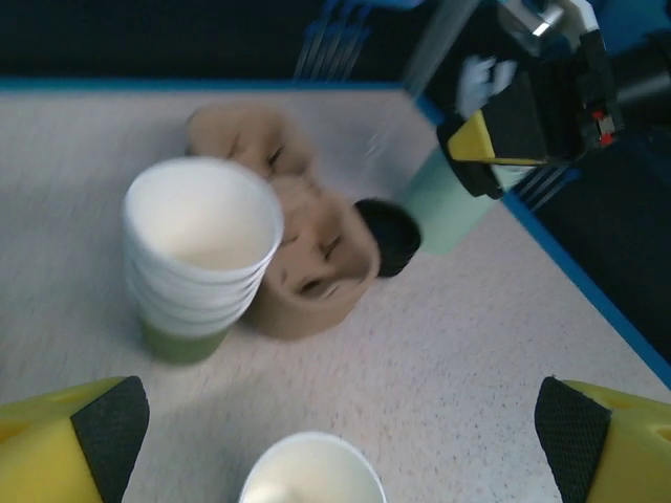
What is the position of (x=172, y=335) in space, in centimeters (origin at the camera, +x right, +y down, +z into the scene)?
(-11.2, 5.8, 27.8)

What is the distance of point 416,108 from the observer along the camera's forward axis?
80.4cm

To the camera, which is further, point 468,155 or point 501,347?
point 501,347

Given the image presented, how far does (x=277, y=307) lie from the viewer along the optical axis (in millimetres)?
313

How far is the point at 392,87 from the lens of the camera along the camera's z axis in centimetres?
83.7

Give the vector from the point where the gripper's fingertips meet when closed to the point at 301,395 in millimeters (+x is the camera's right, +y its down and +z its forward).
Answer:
(-32, 98, 279)

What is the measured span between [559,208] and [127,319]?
67.9 cm

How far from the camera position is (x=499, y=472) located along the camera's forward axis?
1.310 feet

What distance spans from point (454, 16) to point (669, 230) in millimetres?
508

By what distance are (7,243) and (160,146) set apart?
0.648ft

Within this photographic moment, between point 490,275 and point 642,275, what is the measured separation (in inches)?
10.18

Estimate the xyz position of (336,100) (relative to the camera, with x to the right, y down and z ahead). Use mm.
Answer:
(1, -261, 706)

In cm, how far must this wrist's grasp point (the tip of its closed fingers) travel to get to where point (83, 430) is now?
5.1

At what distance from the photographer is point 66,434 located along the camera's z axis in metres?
0.07

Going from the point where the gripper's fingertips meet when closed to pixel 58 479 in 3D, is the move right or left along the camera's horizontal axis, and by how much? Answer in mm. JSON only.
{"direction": "left", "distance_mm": 47}

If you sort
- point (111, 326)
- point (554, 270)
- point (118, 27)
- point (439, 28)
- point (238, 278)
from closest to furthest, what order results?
1. point (238, 278)
2. point (111, 326)
3. point (118, 27)
4. point (554, 270)
5. point (439, 28)

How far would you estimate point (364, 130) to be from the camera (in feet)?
2.23

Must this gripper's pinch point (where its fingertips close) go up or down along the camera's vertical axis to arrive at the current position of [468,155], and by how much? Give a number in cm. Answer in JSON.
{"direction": "up", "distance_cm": 10.4}

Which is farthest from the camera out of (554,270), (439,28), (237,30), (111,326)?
(439,28)

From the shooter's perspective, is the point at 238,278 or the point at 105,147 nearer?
the point at 238,278

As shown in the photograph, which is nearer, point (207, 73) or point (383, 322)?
point (383, 322)

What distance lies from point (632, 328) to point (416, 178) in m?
0.44

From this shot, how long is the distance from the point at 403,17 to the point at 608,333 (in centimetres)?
62.2

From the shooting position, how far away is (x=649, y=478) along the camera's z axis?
6.1 centimetres

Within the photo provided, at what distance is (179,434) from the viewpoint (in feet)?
1.04

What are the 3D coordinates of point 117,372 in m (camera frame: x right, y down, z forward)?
(-0.175, 0.098, 0.326)

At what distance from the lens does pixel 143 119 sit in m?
0.51
